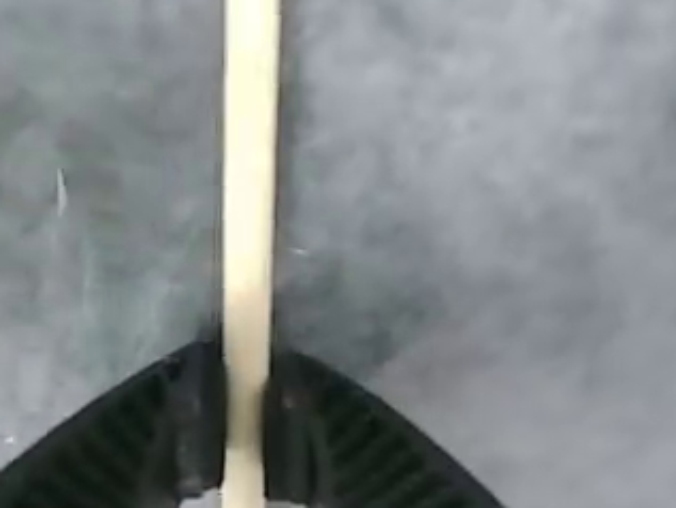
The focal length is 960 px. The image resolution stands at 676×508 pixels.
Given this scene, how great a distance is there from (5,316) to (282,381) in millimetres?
32

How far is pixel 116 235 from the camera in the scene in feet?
0.34

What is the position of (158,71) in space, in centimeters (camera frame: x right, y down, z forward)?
(-1.8, -1.8, 9.6)

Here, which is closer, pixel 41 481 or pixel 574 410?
pixel 41 481

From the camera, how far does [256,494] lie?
11.7cm

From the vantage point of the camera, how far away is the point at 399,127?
100mm

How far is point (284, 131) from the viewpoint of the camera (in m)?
0.10

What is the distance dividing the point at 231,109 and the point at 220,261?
0.058 ft

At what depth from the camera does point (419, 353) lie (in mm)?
112

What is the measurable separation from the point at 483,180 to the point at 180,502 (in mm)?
49

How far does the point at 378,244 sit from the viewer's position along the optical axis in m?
0.11

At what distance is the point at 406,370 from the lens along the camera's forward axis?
11.3 cm

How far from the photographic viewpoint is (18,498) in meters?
0.09

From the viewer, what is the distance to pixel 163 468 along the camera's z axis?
10.2 centimetres

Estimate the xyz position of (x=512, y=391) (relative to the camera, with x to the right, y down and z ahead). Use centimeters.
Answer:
(2.1, 1.6, 11.5)

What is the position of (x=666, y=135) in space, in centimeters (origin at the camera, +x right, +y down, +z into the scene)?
(3.4, -1.2, 10.1)

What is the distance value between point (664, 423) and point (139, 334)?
6.3 centimetres

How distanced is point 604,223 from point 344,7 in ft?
0.12

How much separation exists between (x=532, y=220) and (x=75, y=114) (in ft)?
0.16
